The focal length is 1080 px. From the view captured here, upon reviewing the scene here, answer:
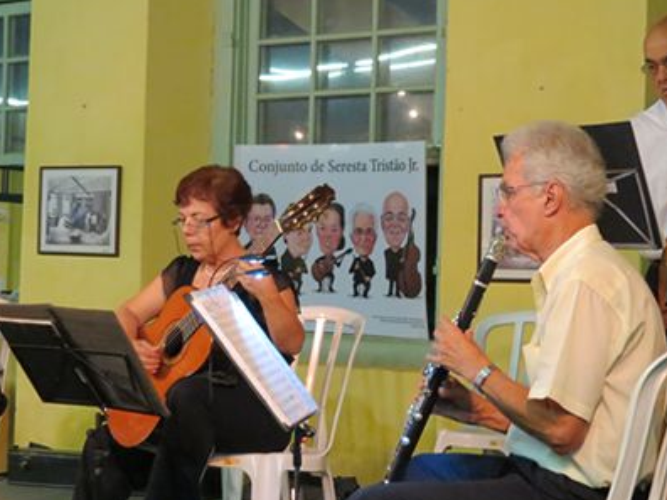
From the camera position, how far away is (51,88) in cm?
471

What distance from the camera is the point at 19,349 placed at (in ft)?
8.95

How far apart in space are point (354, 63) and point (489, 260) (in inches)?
100

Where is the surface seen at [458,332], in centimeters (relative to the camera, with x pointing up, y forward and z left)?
(-15, 200, -23)

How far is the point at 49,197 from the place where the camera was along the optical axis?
470cm

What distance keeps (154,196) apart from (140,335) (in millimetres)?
1565

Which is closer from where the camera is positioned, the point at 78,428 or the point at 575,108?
the point at 575,108

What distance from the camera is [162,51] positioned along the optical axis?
4570mm

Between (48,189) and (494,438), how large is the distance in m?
2.39

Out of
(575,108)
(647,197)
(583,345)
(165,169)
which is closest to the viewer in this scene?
(583,345)

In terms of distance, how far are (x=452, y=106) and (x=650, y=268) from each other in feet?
4.05

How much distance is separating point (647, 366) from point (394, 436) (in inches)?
95.5

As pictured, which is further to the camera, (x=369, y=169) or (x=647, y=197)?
(x=369, y=169)

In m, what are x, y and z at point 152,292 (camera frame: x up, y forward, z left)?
(-0.12, 3.21, 0.54)

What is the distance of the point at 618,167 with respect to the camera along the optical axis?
262cm

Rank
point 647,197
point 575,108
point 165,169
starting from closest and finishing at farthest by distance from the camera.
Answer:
point 647,197 → point 575,108 → point 165,169

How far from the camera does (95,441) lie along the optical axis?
2.88 m

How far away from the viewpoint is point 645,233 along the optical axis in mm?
2649

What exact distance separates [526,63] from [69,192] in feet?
6.65

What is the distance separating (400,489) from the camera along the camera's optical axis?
1.95m

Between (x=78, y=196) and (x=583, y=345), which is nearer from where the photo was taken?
(x=583, y=345)

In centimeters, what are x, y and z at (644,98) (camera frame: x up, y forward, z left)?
(52, 371, -107)

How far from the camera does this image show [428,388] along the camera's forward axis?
214 cm
